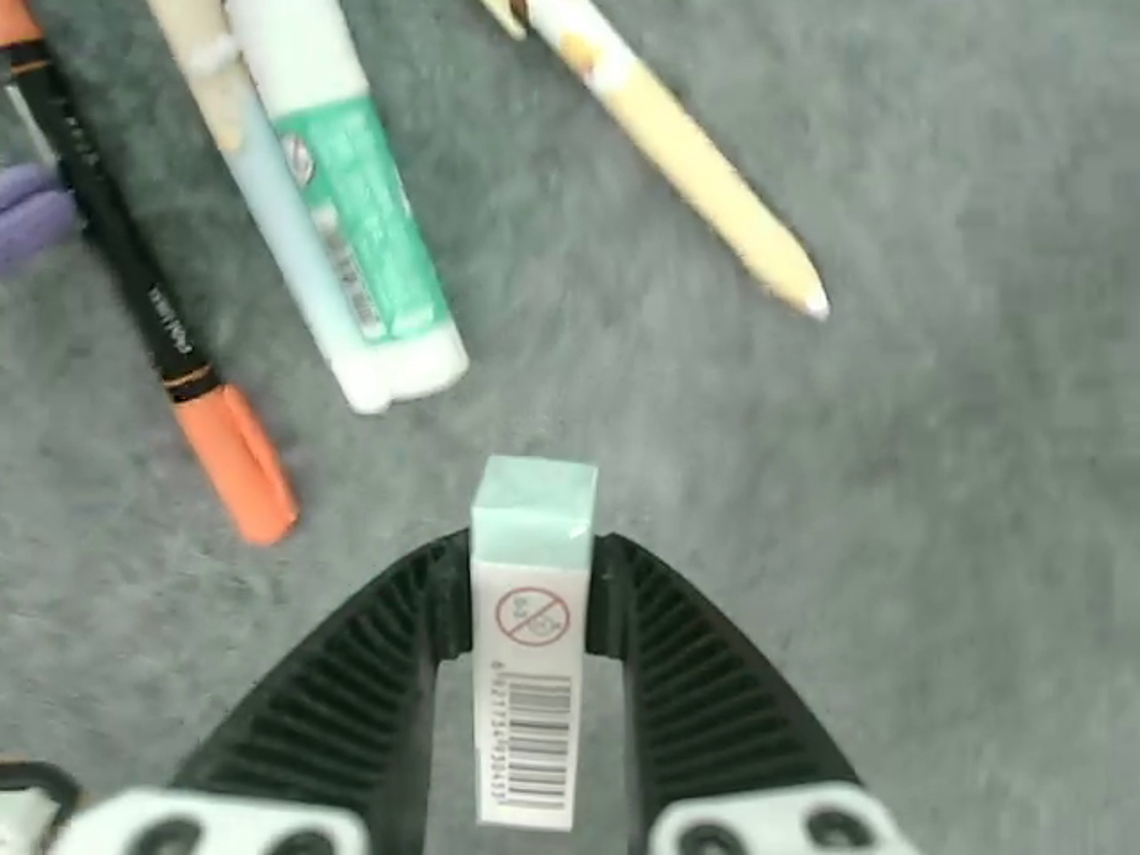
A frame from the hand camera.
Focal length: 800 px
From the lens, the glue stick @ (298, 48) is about 14 cm away.
